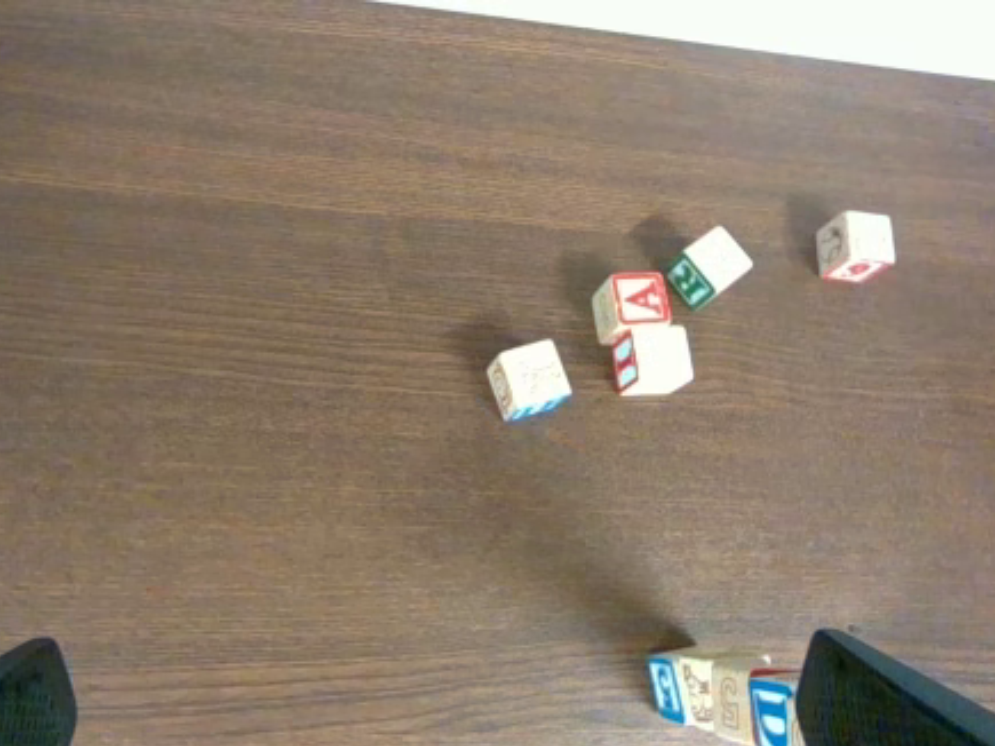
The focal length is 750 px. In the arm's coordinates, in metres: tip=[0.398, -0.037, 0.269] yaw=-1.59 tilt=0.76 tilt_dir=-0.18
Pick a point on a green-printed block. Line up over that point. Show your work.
Green-printed block: at (691, 284)
Spot straight below the gripper: (352, 645)
Offset right in the picture ≈ 0.183 m
Offset up in the picture ≈ 0.197 m
Picture right, in the arm's axes = (cos(yaw), sin(yaw)) = (cos(-1.59), sin(-1.59)) = (-0.019, -1.000)
Picture up, in the arm's axes = (-sin(yaw), cos(yaw)) = (1.000, -0.019)
Move = offset right × picture right + offset up × picture up = 0.183 × (-0.019, -1.000) + 0.197 × (1.000, -0.019) = (0.194, -0.187) m
Target = tip + move = (0.398, -0.037) + (0.194, -0.187) = (0.592, -0.224) m
Distance to move = √(0.194² + (-0.187)²) = 0.269 m
Lined up before the move (within 0.02 m)? 0.269 ≥ 0.02, so no
